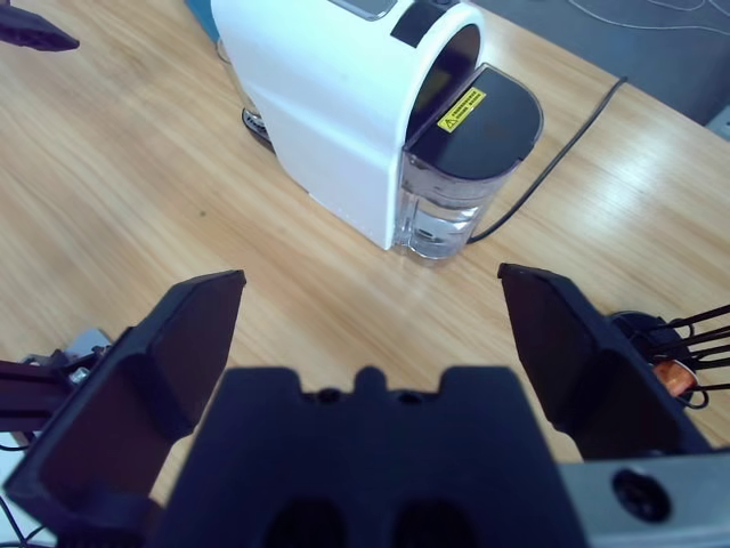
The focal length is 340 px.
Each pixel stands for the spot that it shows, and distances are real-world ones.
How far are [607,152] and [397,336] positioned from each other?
364 millimetres

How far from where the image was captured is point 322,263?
0.391m

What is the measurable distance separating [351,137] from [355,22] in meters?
0.072

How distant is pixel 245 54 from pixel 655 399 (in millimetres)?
336

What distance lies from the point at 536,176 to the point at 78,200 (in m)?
0.578

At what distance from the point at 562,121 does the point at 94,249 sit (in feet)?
2.012

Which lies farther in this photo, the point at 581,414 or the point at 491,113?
the point at 491,113

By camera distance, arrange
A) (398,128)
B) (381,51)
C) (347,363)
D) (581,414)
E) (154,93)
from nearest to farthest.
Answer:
(581,414) → (381,51) → (398,128) → (347,363) → (154,93)

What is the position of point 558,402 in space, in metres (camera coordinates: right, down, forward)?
(0.047, 0.029, 0.086)

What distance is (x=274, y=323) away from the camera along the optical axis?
1.209 ft

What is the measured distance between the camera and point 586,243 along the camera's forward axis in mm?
394

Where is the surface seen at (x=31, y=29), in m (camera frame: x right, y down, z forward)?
(-0.264, -0.201, 0.240)

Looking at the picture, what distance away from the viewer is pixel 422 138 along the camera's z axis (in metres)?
0.237

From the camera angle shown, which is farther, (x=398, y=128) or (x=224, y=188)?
(x=224, y=188)

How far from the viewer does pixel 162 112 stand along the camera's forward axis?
1.522ft

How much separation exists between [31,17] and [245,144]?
0.227 m

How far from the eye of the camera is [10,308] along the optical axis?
1.236ft

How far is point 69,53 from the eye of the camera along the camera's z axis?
50.9cm

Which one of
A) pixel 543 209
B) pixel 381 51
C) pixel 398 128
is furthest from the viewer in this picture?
pixel 543 209

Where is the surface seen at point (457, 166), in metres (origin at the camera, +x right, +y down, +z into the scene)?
(0.057, -0.084, 0.230)

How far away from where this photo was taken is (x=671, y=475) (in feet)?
0.148

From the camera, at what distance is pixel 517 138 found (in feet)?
0.777

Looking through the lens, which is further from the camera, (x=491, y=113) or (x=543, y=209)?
(x=543, y=209)
